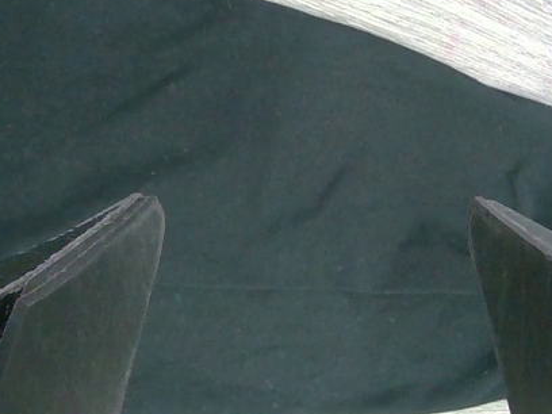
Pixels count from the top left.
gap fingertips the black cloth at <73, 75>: 5 inches
